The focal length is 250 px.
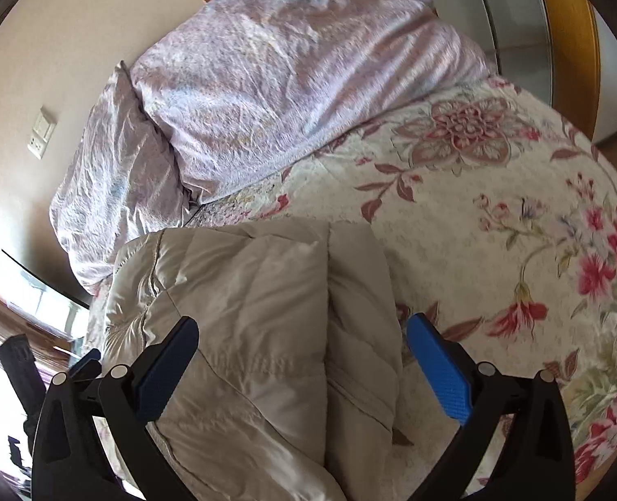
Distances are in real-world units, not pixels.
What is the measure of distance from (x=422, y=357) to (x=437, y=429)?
9.5 centimetres

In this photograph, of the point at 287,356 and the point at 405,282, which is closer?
the point at 287,356

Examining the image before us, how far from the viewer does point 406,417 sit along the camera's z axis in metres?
0.140

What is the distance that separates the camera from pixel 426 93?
29.0 cm

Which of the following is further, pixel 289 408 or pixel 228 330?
pixel 228 330

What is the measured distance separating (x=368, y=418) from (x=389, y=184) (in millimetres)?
222

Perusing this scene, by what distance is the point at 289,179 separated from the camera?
1.130ft

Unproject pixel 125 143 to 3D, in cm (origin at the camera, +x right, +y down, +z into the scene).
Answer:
(-35.0, -20.3, 35.3)

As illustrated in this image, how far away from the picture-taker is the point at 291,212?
306 mm

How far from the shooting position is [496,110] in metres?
0.224

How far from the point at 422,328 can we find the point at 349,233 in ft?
0.324

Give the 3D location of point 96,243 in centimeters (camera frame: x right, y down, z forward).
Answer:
(-56.9, -1.5, 49.7)

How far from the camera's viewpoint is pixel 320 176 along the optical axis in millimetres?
315

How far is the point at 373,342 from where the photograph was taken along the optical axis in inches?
5.18

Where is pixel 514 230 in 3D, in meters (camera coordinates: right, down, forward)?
(0.178, -0.016, 0.162)

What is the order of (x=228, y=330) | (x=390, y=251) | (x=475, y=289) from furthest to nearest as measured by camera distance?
(x=390, y=251)
(x=475, y=289)
(x=228, y=330)

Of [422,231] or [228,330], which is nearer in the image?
[228,330]

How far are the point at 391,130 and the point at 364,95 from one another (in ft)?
0.204

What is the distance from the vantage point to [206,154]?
370mm

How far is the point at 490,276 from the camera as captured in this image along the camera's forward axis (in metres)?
0.159

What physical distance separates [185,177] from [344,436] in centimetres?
45.7

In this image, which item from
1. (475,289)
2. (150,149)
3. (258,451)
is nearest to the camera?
(258,451)

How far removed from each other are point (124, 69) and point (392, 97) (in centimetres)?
51.4
